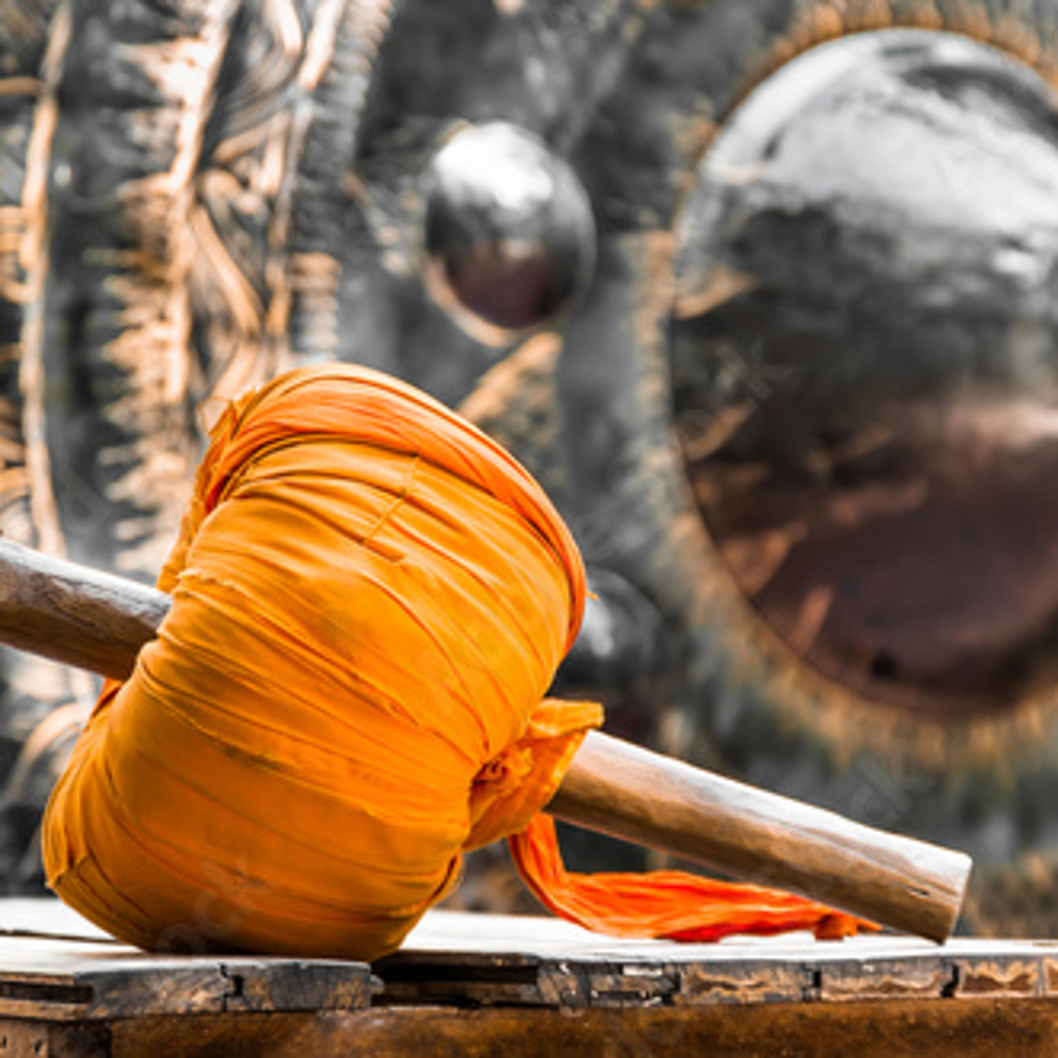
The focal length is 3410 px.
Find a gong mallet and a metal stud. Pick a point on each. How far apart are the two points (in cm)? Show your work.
Gong mallet: at (589, 787), depth ~ 124.8 cm
Metal stud: at (503, 231), depth ~ 167.4 cm
Offset in the image plane ~ 24.6 cm
Depth offset = 167.4 - 124.8 = 42.6 cm
Total distance = sqrt(offset in the image plane**2 + depth offset**2) = sqrt(24.6**2 + 42.6**2) = 49.2 cm
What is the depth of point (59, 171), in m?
1.631
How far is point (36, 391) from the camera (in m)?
1.617
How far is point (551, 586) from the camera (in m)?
1.200
